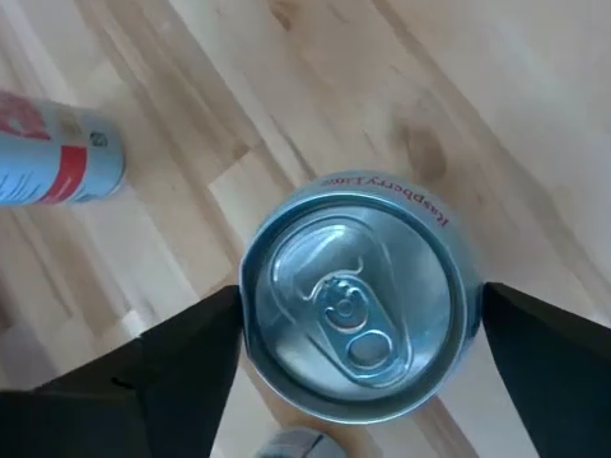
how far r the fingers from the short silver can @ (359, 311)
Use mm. 15 mm
